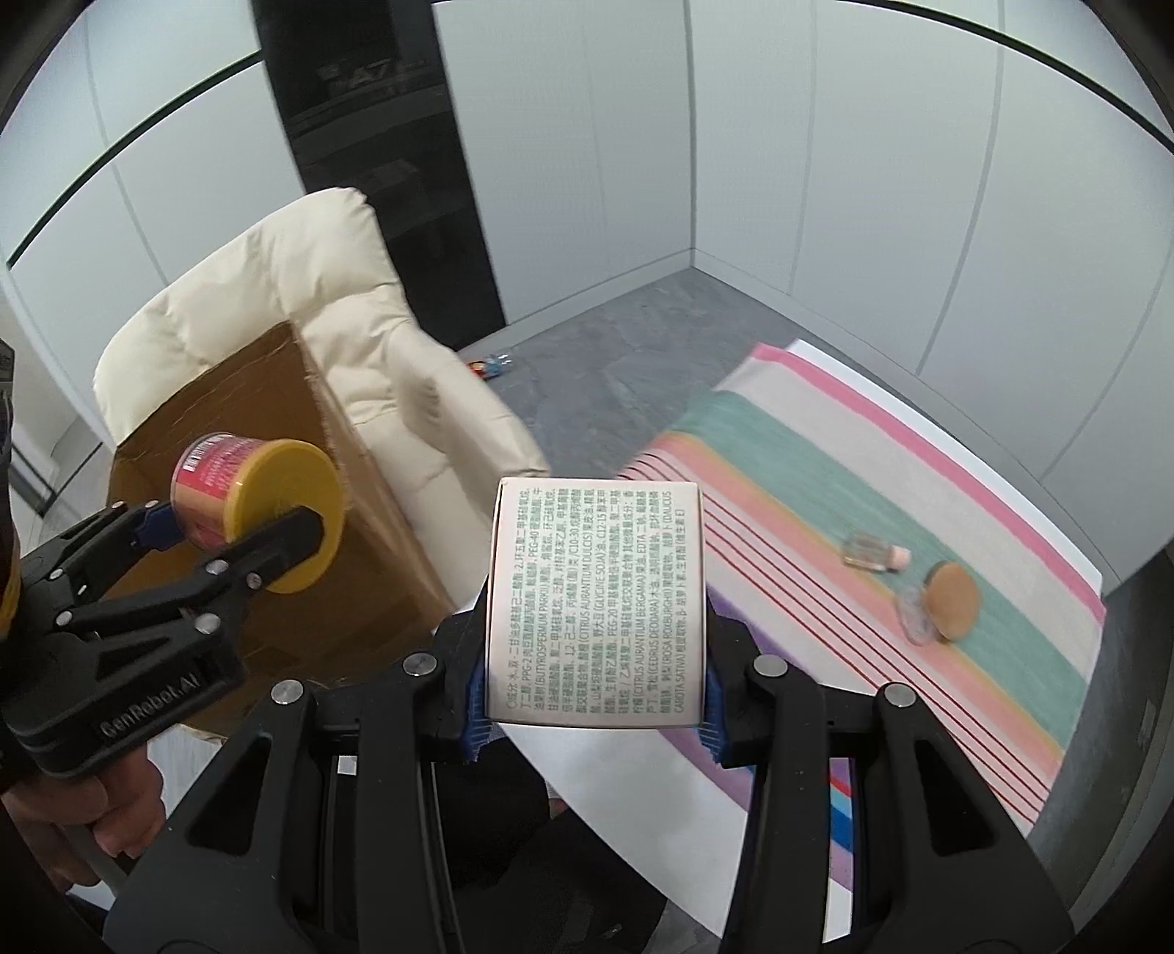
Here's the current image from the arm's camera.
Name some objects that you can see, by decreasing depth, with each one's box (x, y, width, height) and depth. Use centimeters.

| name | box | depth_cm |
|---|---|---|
| cream leather armchair | [94, 189, 454, 418] | 47.9 |
| small clear bottle | [842, 533, 69, 39] | 33.5 |
| brown cardboard box | [109, 324, 343, 411] | 27.6 |

